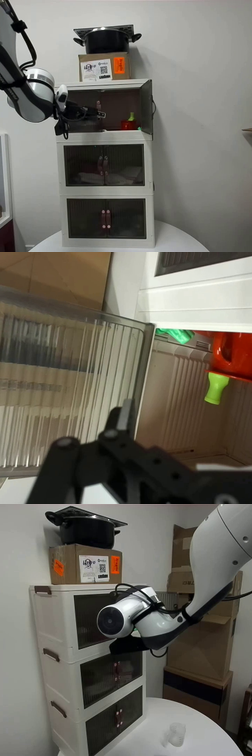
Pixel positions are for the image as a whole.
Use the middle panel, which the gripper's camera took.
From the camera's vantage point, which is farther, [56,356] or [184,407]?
[184,407]

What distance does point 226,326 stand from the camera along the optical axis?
0.222m

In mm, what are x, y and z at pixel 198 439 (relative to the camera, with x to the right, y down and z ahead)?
(144, 123, 496)

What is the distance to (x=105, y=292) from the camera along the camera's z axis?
4.106ft

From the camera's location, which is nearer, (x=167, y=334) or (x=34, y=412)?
(x=34, y=412)

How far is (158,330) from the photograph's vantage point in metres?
0.355

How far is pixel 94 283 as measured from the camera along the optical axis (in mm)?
1186

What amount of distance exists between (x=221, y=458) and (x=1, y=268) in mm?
1039

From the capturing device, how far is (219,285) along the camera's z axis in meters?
0.222

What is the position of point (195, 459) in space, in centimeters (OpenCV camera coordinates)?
(13.9, 16.3, 50.0)

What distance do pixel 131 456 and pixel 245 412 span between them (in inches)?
18.38

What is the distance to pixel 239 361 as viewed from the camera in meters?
0.303

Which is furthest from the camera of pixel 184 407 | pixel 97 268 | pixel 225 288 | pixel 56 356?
pixel 97 268

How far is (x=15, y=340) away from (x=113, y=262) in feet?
3.463

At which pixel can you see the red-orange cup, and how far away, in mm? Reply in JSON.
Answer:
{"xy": [245, 356], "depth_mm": 303}

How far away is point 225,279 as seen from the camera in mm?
216

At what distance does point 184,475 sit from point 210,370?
272 mm

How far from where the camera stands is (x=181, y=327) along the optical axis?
0.277m
